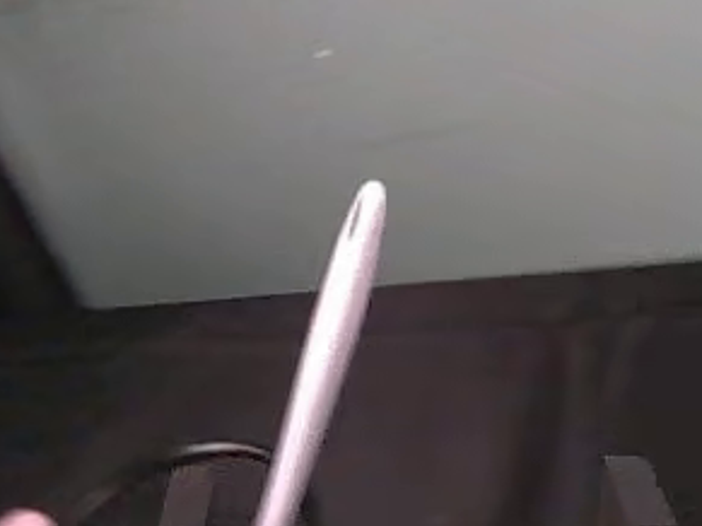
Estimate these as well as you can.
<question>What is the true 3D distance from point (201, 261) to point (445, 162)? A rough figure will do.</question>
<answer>roughly 31 centimetres</answer>
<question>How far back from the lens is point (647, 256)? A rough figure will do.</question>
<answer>roughly 82 centimetres</answer>
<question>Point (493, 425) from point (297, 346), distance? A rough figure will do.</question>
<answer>roughly 13 centimetres</answer>
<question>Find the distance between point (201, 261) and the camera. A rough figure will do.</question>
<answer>roughly 101 centimetres</answer>
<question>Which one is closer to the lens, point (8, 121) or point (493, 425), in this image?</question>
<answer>point (493, 425)</answer>
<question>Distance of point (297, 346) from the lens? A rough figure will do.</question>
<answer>roughly 51 centimetres</answer>
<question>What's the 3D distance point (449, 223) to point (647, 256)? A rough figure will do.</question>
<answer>roughly 17 centimetres</answer>
